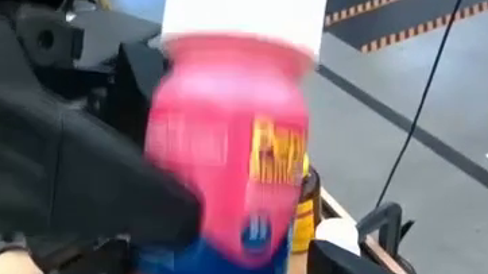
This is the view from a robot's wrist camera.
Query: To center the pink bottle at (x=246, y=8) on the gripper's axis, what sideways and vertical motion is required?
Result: 0.004m to the right, then 0.057m up
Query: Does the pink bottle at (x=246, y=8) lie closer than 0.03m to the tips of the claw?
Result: No
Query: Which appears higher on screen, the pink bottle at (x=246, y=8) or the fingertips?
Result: The pink bottle at (x=246, y=8)
